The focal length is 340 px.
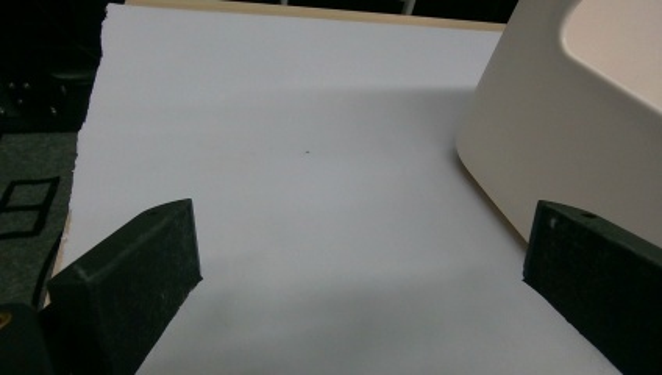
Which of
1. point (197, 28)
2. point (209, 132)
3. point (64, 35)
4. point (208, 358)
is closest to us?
point (208, 358)

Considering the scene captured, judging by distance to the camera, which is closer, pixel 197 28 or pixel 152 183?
pixel 152 183

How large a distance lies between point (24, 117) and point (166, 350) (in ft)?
4.460

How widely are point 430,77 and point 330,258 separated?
219 millimetres

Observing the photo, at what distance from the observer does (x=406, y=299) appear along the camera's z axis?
0.494 ft

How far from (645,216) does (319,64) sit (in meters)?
0.237

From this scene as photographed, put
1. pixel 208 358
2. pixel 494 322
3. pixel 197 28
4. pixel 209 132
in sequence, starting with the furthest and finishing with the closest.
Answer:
pixel 197 28 > pixel 209 132 > pixel 494 322 > pixel 208 358

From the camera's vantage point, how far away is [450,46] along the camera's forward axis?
368mm

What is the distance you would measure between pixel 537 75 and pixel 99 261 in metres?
0.176

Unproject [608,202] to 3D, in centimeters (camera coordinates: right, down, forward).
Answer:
(11.2, 0.6, 13.5)

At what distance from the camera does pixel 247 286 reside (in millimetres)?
142

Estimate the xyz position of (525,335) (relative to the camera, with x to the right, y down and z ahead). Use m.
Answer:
(0.085, 0.064, 0.147)

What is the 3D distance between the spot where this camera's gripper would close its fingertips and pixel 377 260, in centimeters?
5.7

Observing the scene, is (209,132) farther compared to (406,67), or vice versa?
(406,67)

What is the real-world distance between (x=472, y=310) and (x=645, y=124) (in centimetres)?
9.7

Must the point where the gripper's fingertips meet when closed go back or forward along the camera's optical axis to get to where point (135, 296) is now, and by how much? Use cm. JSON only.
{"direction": "back", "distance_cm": 4.8}

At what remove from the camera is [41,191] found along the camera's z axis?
3.115 ft

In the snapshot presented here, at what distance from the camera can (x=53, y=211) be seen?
913mm

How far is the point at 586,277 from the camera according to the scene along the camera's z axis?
7.9 centimetres

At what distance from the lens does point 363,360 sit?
0.130m

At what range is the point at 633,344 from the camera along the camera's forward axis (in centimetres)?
7.0

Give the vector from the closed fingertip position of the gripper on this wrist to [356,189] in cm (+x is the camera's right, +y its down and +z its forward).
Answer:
(0.5, -0.6, 7.9)

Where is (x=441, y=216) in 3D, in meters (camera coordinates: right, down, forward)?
(0.061, 0.016, 0.188)

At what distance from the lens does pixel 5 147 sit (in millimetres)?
1037

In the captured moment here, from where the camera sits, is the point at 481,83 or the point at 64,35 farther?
the point at 64,35

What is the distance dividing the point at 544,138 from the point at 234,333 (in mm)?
159

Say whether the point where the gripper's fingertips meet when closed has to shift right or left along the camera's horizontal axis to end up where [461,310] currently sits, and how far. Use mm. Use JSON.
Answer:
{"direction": "right", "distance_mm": 49}
